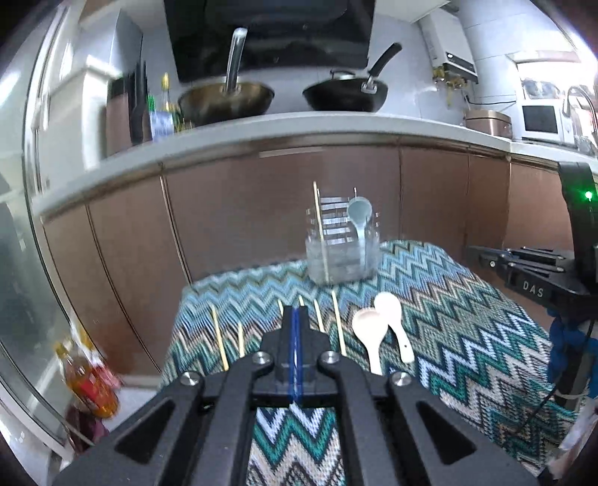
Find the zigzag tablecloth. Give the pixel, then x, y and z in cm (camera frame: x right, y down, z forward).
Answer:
(460, 337), at (23.9, 12.4, 25.4)

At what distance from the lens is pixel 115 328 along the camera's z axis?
1.798ft

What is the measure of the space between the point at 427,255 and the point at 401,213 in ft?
0.48

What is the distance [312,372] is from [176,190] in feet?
1.63

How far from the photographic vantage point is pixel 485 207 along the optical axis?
0.62 m

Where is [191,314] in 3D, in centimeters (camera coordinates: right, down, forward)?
(-18.9, 11.3, 37.5)

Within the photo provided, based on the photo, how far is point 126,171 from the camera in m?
0.40

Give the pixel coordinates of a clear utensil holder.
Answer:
(342, 258)

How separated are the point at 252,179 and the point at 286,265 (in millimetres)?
213

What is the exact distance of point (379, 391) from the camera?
0.06 metres

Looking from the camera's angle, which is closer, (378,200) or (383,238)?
(378,200)

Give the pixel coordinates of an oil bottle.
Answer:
(88, 385)

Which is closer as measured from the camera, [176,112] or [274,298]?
[274,298]

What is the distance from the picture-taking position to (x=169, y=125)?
60.9 centimetres

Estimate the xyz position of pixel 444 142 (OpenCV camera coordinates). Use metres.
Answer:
(0.424, -0.314, 0.503)

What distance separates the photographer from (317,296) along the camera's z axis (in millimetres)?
412

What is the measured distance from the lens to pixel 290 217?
51.9 centimetres

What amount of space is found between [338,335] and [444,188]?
54.7cm

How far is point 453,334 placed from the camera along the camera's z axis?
26.3 centimetres

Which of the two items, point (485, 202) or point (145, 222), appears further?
point (485, 202)
